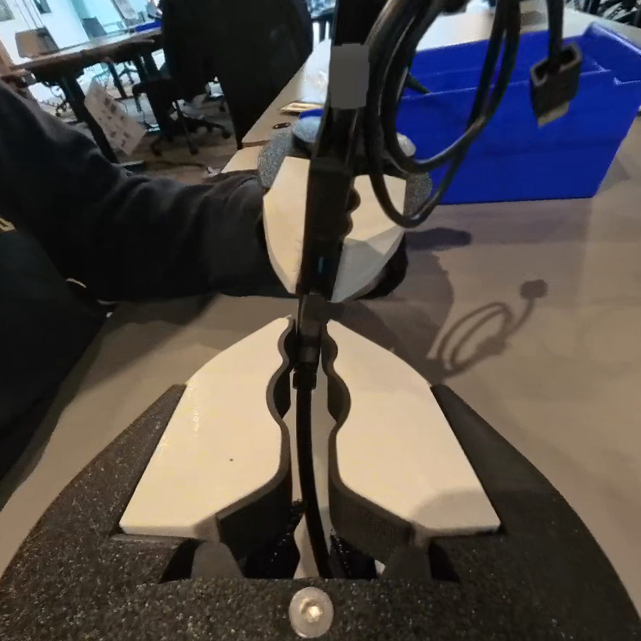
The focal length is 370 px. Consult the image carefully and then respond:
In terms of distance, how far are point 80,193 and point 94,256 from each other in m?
0.054

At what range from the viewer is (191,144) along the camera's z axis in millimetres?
3304

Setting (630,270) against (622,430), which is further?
(630,270)

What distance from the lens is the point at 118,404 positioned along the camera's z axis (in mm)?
255

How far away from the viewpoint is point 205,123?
3530mm

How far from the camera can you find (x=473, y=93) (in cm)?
32.4

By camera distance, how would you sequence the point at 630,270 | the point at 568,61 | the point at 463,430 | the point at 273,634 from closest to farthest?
the point at 273,634 → the point at 463,430 → the point at 568,61 → the point at 630,270

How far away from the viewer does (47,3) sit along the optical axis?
469.7cm

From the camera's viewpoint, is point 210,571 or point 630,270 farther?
point 630,270

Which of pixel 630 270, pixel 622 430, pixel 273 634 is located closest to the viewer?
pixel 273 634

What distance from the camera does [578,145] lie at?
13.43 inches

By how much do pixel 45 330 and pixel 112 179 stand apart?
0.167 m

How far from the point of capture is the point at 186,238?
32.8 cm

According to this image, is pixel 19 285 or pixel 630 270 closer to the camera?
pixel 19 285

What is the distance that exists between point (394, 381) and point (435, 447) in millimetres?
23

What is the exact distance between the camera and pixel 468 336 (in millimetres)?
257

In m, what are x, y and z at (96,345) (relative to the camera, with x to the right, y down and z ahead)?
(-0.191, 0.023, 0.311)

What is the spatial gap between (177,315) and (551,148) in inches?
14.02

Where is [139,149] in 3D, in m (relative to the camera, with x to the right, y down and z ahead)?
(-1.731, -1.593, 3.681)

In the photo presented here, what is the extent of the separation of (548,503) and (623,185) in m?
0.430

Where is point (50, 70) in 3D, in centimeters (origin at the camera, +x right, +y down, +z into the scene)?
(-211.3, -191.8, 306.6)

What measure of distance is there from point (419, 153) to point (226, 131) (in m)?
3.562

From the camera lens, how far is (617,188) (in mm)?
379
